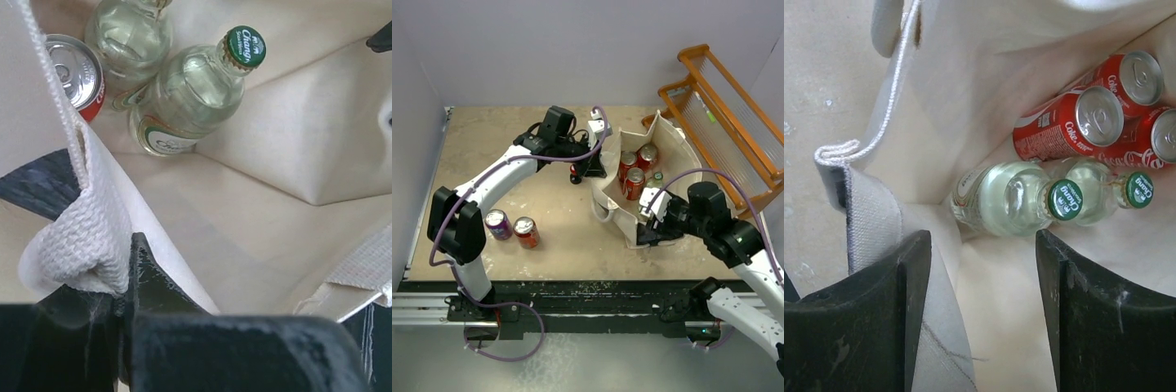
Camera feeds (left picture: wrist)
What lateral correction lines the TCP up with the white woven handle webbing at pixel (83, 252)? Answer in meters.
Answer:
0.009 left
